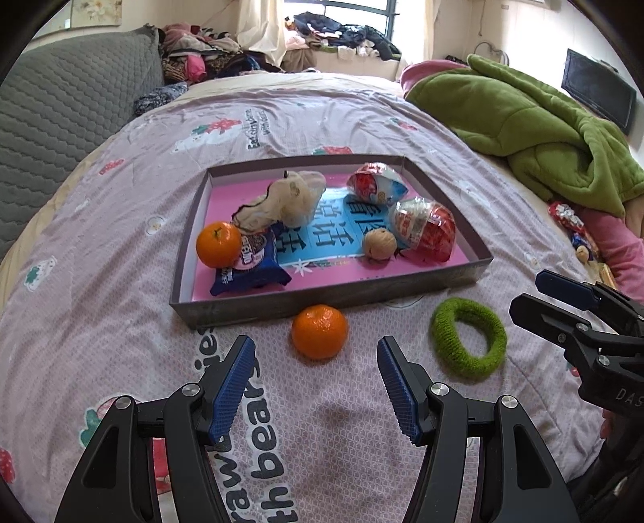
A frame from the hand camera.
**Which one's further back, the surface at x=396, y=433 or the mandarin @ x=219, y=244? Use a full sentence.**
Of the surface at x=396, y=433 and the mandarin @ x=219, y=244, the more remote from the camera is the mandarin @ x=219, y=244.

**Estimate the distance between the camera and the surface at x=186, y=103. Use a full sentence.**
The distance between the lens and the surface at x=186, y=103 is 616mm.

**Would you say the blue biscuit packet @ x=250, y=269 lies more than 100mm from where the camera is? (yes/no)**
Yes

